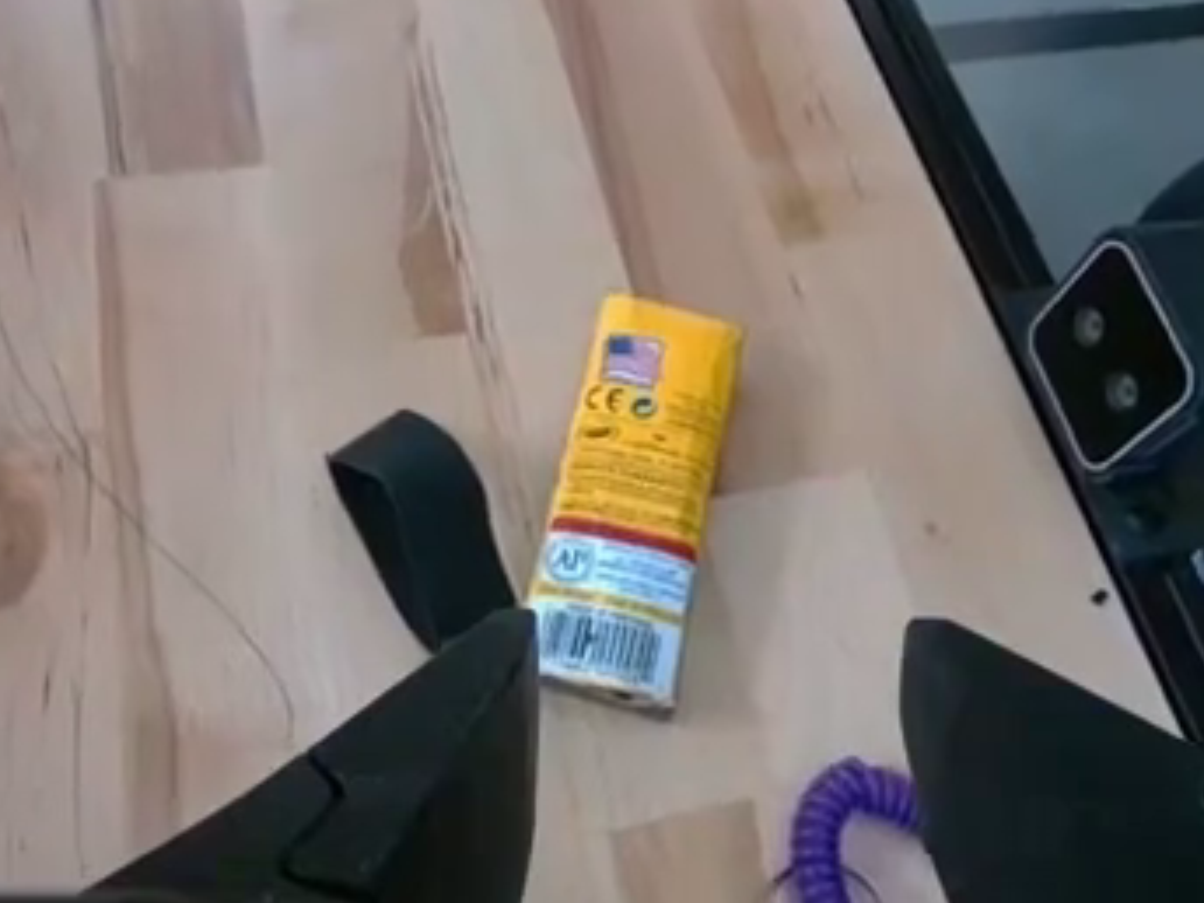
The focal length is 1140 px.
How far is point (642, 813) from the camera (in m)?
0.24
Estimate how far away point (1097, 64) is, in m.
1.60
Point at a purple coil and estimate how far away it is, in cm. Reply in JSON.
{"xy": [873, 901], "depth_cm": 23.2}
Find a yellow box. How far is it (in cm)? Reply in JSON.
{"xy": [635, 495], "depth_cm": 25.1}
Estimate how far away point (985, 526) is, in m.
0.28
